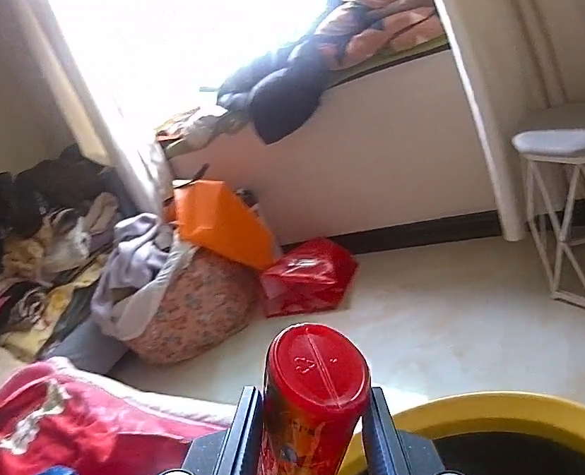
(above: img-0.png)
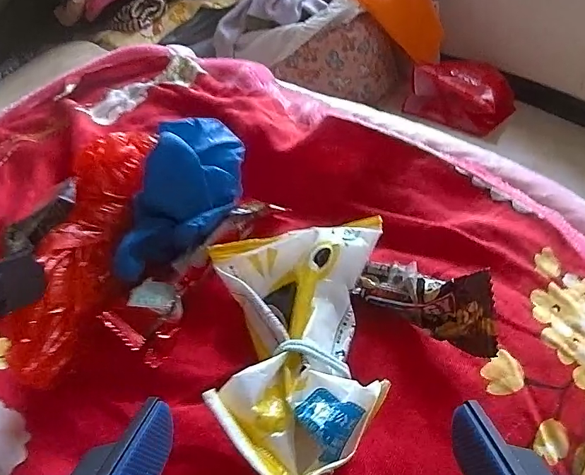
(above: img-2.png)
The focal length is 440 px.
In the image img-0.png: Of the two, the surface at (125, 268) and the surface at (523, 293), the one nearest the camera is the surface at (523, 293).
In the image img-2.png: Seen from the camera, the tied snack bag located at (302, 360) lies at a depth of 127 mm.
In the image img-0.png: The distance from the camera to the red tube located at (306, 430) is 106 mm.
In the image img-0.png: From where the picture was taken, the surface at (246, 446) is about 90 mm away.
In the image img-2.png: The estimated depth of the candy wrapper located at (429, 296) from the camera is 144 mm.
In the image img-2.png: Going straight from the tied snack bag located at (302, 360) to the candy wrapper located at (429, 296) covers 51 mm.
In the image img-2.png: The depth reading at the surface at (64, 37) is 1621 mm.
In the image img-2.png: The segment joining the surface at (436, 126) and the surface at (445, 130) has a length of 38 mm.
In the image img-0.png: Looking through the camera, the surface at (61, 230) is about 1664 mm away.
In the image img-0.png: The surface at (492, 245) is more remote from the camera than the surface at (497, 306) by 250 mm.
